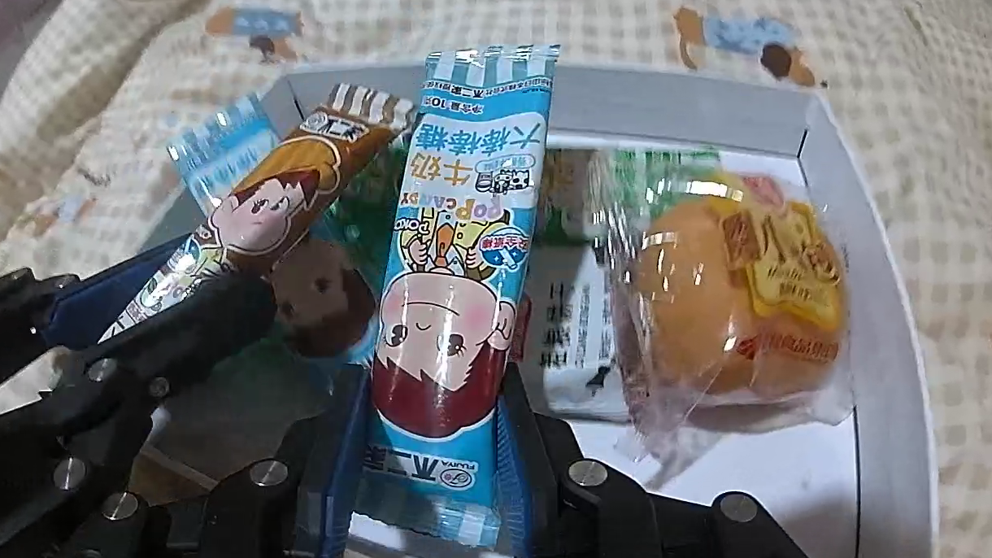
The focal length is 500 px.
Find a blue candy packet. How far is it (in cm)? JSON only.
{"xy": [459, 254], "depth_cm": 11.9}
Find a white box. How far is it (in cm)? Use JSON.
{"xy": [825, 132], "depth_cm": 15.3}
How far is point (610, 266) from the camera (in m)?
0.140
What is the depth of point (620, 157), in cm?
15.7
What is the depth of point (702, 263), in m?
0.103
